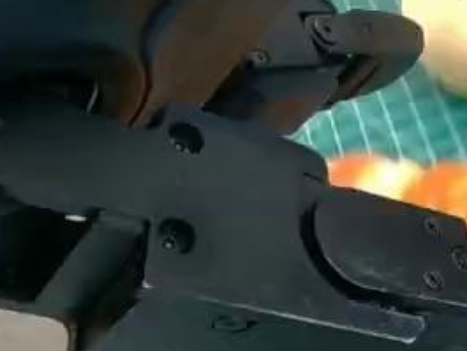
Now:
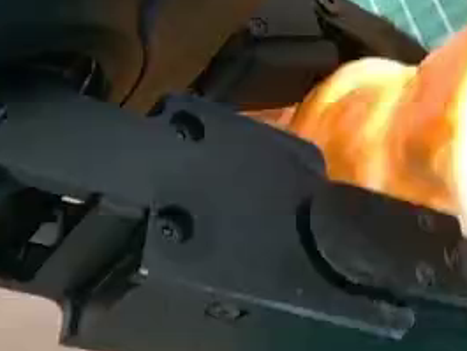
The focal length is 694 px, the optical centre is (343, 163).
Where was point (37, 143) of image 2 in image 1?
on the gripper
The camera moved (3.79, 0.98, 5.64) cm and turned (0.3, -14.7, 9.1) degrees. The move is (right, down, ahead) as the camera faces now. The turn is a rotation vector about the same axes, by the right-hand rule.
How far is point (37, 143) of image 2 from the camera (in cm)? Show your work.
Match in image 1: it moves with the camera, so can't triangulate
Depth: about 6.4 cm
